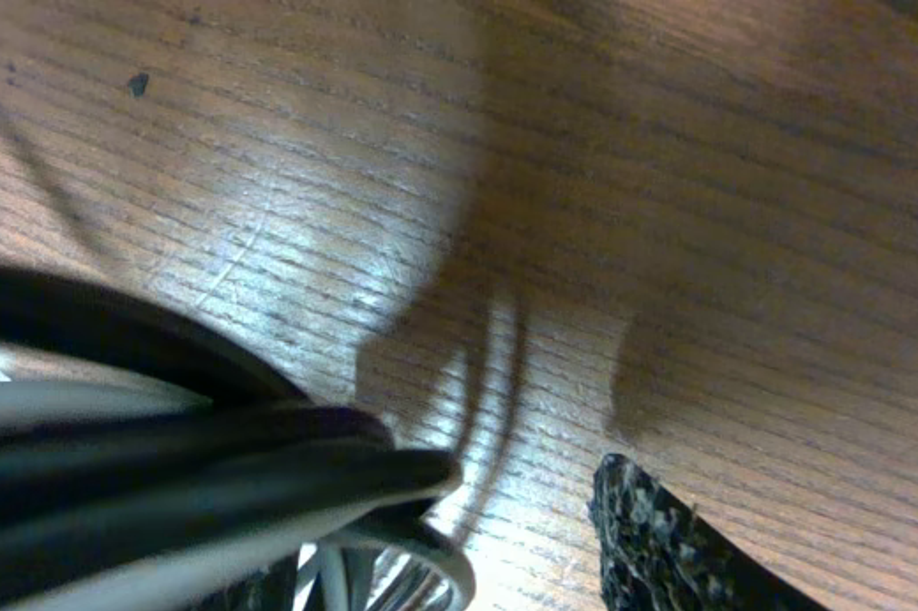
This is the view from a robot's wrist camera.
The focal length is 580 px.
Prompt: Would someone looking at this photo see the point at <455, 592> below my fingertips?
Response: Yes.

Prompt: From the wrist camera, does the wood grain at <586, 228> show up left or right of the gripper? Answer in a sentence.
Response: To reach the wood grain at <586, 228>, the hand has to go right.

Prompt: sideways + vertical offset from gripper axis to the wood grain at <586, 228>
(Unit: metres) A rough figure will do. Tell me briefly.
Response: The gripper should go 0.03 m right and 0.04 m up.

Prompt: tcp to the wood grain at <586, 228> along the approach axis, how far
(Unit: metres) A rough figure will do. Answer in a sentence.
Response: Only counting the approach direction, the wood grain at <586, 228> is forward of the fingertip plane by 0.02 m.

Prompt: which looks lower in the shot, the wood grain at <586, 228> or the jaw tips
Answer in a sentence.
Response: The jaw tips are lower in the shot.

